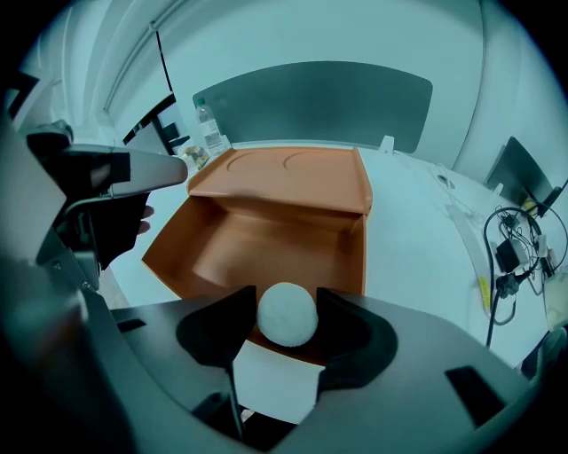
Query: Need depth of the ball at pixel x=287, y=313 from the camera. Measure in mm. Roughly is fine.
Result: 79 millimetres.
Query: Calculate the distance from the ball at pixel x=287, y=313 to the spot at x=316, y=217. Measure in mm. Roughly is fine.
Result: 121 millimetres.
Query: From where this photo was taken, how far away is the spot at x=322, y=205 in mm? Roughly is fine.
Result: 137 millimetres.
